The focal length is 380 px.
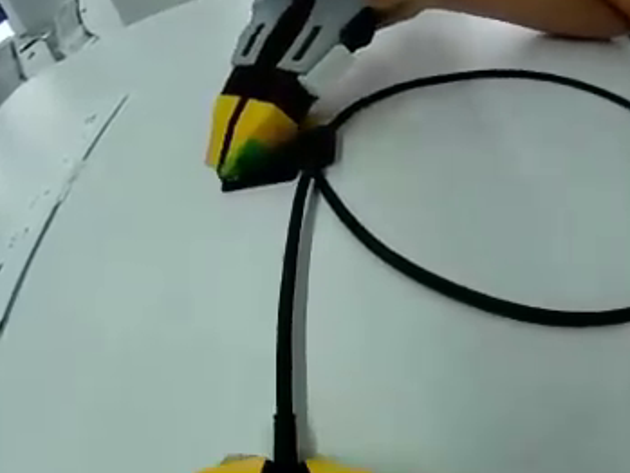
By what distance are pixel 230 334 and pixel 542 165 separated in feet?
0.603

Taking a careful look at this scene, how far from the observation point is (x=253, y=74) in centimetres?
20.9

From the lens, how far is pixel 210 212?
0.682ft

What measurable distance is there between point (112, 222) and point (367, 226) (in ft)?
0.539

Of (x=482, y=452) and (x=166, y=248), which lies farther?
(x=166, y=248)

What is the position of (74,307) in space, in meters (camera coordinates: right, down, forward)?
(-0.139, 0.039, 0.186)

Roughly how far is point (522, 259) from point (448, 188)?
0.172 feet

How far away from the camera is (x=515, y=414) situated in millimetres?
112

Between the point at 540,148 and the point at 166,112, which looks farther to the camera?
the point at 166,112

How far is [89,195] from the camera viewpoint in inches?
10.05

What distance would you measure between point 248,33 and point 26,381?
0.835 feet

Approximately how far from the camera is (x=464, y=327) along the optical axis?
137 millimetres

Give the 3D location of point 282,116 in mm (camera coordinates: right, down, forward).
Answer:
(-17, -66, 202)

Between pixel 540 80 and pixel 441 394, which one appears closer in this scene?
pixel 441 394

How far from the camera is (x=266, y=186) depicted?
0.211 meters

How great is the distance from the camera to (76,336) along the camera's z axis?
173 millimetres

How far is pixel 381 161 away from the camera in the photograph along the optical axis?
0.671 feet
